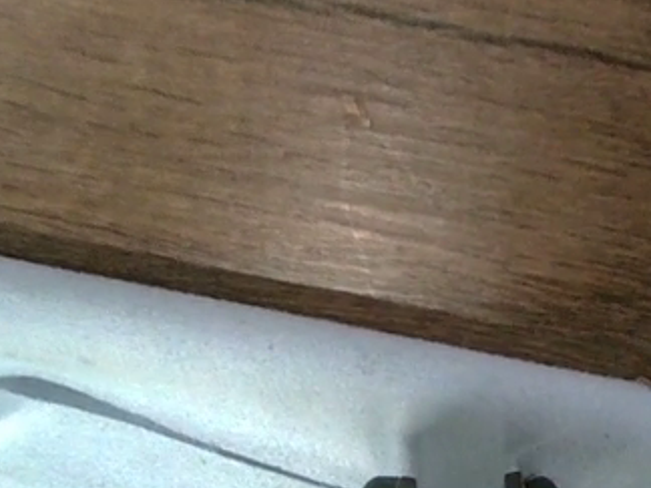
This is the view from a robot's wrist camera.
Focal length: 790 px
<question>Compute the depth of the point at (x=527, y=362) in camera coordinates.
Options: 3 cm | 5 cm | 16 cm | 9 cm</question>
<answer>9 cm</answer>
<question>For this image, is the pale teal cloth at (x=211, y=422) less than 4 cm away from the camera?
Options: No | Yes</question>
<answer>No</answer>
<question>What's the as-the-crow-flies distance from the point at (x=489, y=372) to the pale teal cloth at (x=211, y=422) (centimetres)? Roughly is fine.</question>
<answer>4 cm</answer>
